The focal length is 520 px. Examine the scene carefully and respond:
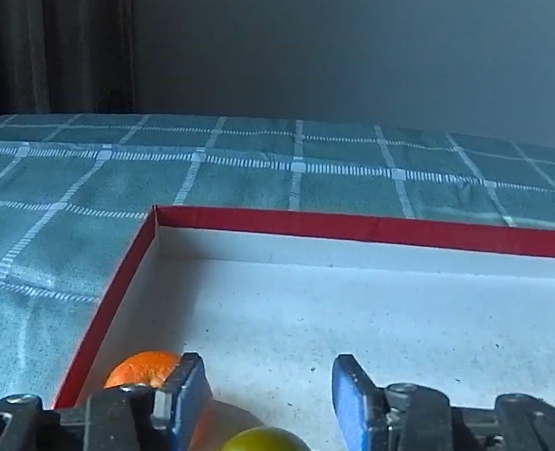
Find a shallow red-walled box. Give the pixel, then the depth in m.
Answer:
[373,226], 0.314 m

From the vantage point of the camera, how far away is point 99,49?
1135mm

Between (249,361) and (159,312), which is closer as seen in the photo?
(249,361)

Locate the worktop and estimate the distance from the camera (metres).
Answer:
(6,215), 0.356 metres

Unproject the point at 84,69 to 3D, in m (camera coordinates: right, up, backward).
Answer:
(-0.438, 0.357, -1.083)

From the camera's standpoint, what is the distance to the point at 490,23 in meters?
0.98

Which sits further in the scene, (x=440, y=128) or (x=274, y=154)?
(x=440, y=128)

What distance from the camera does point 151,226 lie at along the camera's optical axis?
30.2cm

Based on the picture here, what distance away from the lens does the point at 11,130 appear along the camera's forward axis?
543 mm

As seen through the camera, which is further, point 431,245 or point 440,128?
point 440,128

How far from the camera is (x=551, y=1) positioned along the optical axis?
90.4cm

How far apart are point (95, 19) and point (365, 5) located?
0.61 m

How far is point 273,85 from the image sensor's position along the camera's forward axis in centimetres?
119.6

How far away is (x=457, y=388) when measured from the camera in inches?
9.15

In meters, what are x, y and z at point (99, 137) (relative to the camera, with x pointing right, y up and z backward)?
(-0.188, 0.094, -0.521)

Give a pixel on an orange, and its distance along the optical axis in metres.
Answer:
[145, 369], 0.188 metres

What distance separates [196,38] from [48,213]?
0.94 metres

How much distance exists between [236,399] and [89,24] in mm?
1081

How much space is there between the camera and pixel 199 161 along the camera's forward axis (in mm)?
461

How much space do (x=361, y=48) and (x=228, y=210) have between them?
0.91m
